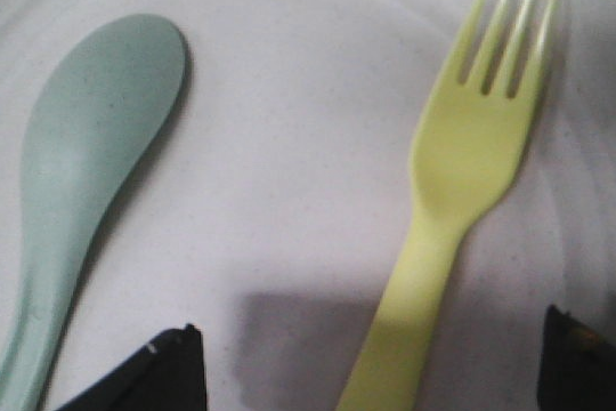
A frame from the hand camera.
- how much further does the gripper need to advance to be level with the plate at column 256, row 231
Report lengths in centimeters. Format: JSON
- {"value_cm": 3.9}
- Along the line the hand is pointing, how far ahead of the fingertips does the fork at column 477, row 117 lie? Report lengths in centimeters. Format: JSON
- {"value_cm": 3.6}
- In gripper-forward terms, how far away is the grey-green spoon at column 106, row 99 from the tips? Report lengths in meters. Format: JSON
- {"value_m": 0.048}
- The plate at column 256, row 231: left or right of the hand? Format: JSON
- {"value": "left"}
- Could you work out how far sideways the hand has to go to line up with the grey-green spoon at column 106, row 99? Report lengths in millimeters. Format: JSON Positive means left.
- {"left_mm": 68}
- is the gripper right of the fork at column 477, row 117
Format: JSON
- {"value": false}
